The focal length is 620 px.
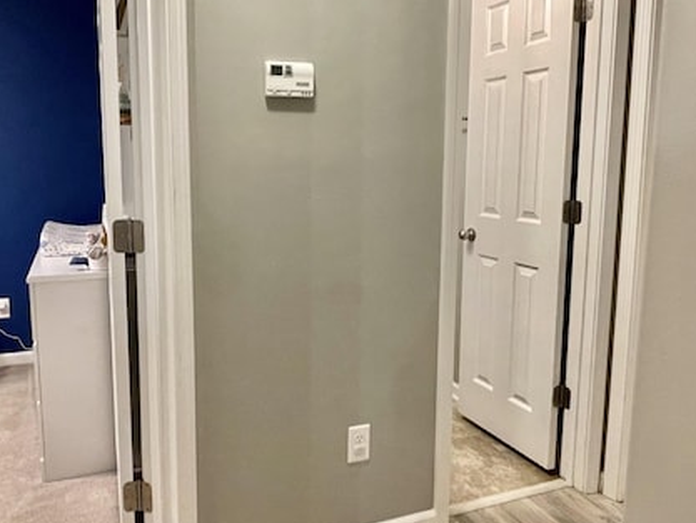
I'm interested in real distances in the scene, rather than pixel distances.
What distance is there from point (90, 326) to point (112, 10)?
132 centimetres

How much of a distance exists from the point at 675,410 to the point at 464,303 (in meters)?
2.00

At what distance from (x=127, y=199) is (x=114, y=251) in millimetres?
147

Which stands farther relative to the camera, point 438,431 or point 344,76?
point 438,431

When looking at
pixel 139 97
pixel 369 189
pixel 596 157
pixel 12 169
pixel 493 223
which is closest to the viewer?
pixel 139 97

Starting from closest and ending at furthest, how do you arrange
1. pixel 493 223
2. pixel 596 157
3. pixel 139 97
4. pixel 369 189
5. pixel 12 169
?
pixel 139 97, pixel 369 189, pixel 596 157, pixel 493 223, pixel 12 169

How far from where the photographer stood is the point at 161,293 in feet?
5.22

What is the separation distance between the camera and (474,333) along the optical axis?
2985mm

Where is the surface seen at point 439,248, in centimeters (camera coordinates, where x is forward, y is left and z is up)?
(201, -29, 5)

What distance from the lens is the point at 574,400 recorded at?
8.09ft

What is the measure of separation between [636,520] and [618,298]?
133cm

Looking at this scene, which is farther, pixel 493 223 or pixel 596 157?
pixel 493 223

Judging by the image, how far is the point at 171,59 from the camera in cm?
150

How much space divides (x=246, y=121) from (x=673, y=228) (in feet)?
3.56

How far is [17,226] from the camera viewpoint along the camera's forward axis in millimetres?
3633

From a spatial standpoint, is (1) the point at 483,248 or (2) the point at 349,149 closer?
(2) the point at 349,149

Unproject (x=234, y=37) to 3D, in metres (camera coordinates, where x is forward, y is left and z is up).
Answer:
(1.63, 0.31, 0.61)

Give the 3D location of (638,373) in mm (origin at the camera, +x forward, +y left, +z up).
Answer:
(1131, -509, -196)

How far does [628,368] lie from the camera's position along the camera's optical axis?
235 centimetres

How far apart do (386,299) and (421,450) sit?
21.5 inches

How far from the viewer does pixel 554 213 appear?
95.5 inches

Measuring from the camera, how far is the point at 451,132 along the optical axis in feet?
6.44

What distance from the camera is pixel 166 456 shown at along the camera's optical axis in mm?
1671
